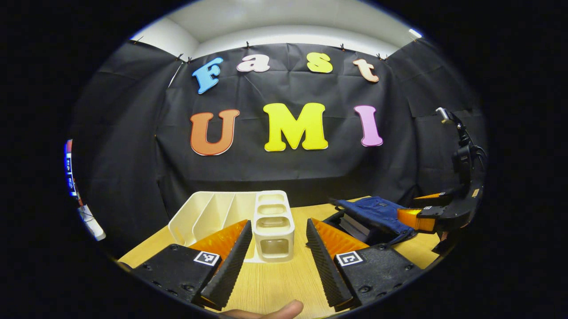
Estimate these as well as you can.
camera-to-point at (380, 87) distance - 68.2 cm
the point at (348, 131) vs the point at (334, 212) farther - the point at (348, 131)
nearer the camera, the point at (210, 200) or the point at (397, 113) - the point at (210, 200)
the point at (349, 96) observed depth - 70.7 cm
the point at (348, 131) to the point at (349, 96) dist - 26.6 cm
